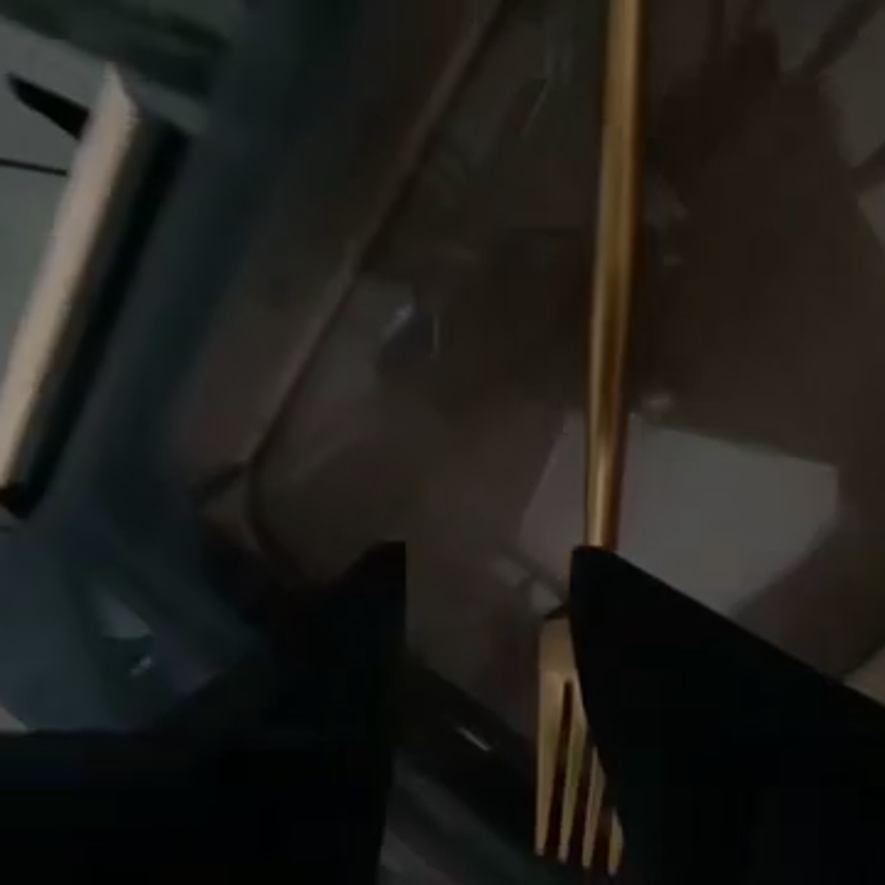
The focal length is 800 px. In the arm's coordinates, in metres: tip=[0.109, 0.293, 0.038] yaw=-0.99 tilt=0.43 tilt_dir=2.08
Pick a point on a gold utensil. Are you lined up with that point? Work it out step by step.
Gold utensil: pixel (608, 379)
Where the gripper would land: (584, 485)
Offset right in the picture ≈ 0.003 m
Offset up in the picture ≈ 0.021 m
Picture right, in the arm's axes = (cos(yaw), sin(yaw)) = (cos(-0.99), sin(-0.99)) = (0.549, -0.836)
Picture up, in the arm's axes = (-sin(yaw), cos(yaw)) = (0.836, 0.549)
Move = offset right · picture right + offset up · picture up = 0.003 · (0.549, -0.836) + 0.021 · (0.836, 0.549) = (0.019, 0.009) m
Target = tip + move = (0.109, 0.293) + (0.019, 0.009) = (0.128, 0.302) m
Length of the move = √(0.019² + 0.009²) = 0.021 m
Lined up (within 0.02 m)? 0.021 ≥ 0.02, so no
